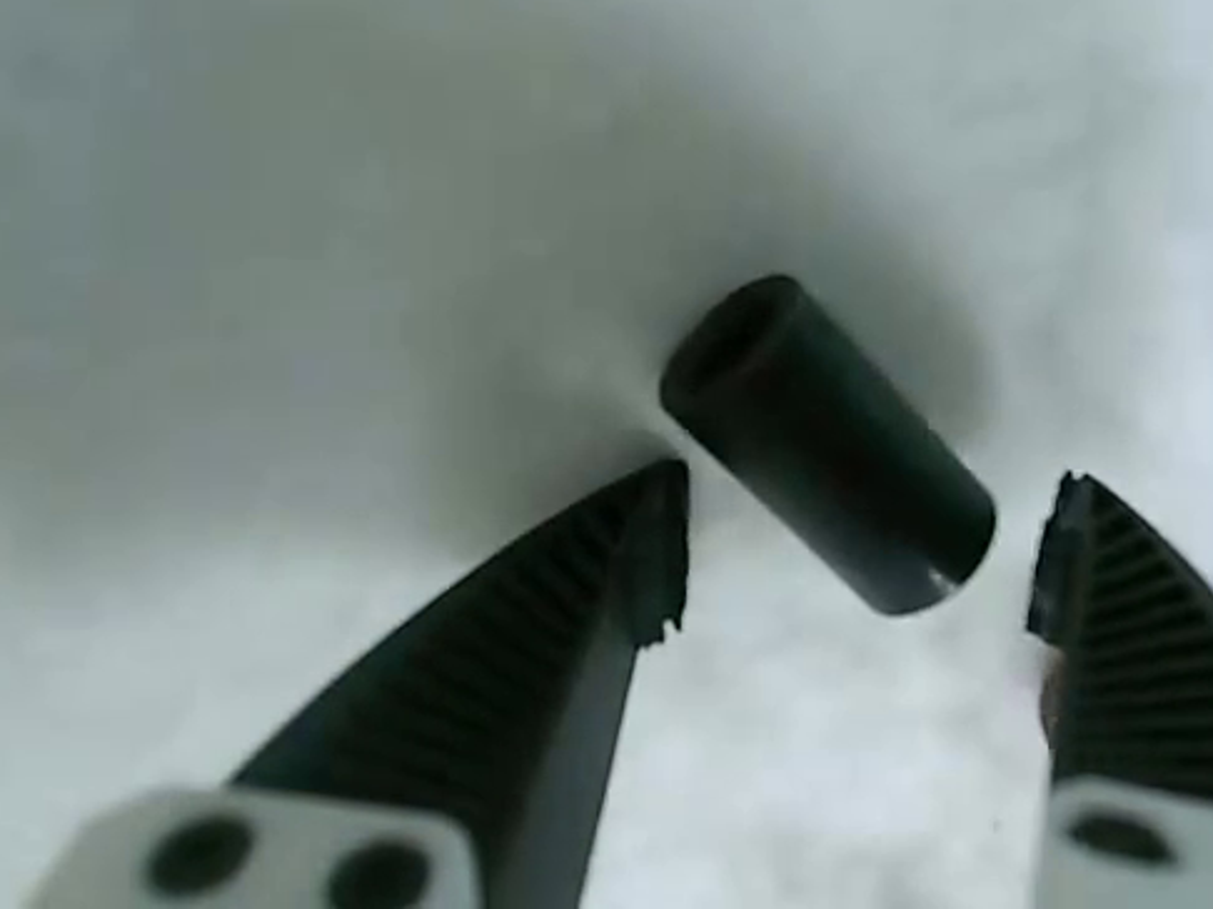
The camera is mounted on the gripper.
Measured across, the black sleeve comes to 2.0cm.
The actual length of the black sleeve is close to 4.3cm.
